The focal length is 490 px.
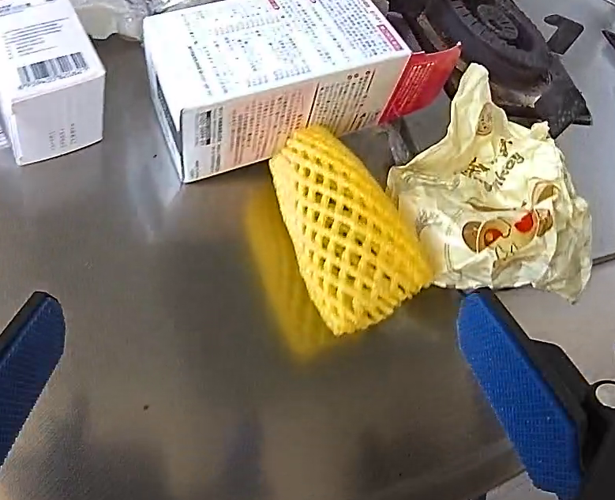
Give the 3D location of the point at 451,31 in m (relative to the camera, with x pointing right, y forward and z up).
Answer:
(0.121, 0.352, 0.171)

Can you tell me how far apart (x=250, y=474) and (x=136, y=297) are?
3.34 inches

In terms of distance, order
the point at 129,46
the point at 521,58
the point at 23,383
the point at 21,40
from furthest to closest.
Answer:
1. the point at 521,58
2. the point at 129,46
3. the point at 21,40
4. the point at 23,383

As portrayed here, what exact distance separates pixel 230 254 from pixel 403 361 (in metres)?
0.094

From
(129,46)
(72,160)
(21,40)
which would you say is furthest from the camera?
(129,46)

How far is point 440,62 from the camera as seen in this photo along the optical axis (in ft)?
0.718

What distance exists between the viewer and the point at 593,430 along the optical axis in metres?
0.071

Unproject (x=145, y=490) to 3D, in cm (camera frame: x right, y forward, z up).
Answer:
(-5.6, 15.8, -9.2)

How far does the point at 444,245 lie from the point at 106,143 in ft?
0.544

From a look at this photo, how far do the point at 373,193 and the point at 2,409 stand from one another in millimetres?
162

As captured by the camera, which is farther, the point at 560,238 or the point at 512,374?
the point at 560,238

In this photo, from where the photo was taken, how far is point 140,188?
0.212 metres

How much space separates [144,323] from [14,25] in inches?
5.67

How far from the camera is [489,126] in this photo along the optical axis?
0.800 ft

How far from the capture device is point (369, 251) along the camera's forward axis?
19.8 cm

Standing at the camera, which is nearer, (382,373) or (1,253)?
(1,253)

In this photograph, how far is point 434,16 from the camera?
1.182 ft

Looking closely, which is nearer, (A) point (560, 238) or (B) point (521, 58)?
(A) point (560, 238)

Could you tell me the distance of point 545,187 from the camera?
0.214m

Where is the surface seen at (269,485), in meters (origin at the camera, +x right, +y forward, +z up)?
(-0.013, 0.176, -0.094)

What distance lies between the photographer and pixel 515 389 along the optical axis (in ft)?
0.296

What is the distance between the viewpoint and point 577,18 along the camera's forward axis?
1.798 ft
